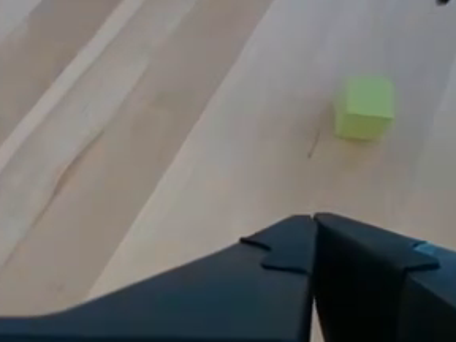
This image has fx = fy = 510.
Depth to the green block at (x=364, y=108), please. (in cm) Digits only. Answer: 33.2
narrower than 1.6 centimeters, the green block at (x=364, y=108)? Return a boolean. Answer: false
